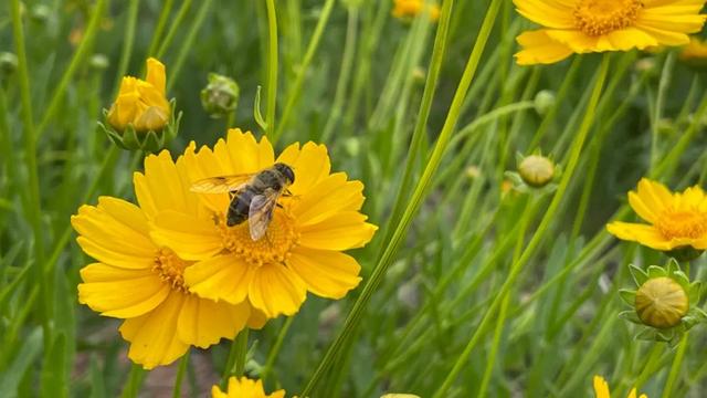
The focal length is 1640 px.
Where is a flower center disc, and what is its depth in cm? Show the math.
Location: (264, 244)
Endpoints: (223, 241), (298, 238)
Apparent size = √((298 − 223)² + (241 − 238)²) = 75 px
Actual size ≈ 1.5 cm
Depth = focal length × actual size ÷ apparent size = 1640 × 1.5 ÷ 75 = 32.8 cm
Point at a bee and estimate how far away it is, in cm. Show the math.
Location: (251, 195)
Endpoints: (191, 190), (288, 191)
Apparent size = √((288 − 191)² + (191 − 190)²) = 97 px
Actual size ≈ 1.9 cm
Depth = focal length × actual size ÷ apparent size = 1640 × 1.9 ÷ 97 = 32.1 cm
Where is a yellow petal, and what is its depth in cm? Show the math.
Location: (120, 291)
Endpoints: (78, 286), (167, 294)
Apparent size = √((167 − 78)² + (294 − 286)²) = 89 px
Actual size ≈ 1.7 cm
Depth = focal length × actual size ÷ apparent size = 1640 × 1.7 ÷ 89 = 31.3 cm
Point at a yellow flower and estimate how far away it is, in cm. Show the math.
Location: (285, 238)
Endpoints: (155, 222), (371, 236)
Apparent size = √((371 − 155)² + (236 − 222)²) = 216 px
Actual size ≈ 4.2 cm
Depth = focal length × actual size ÷ apparent size = 1640 × 4.2 ÷ 216 = 31.9 cm
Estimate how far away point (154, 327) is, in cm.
31.8
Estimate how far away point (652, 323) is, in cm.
34.4
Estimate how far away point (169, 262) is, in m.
0.323
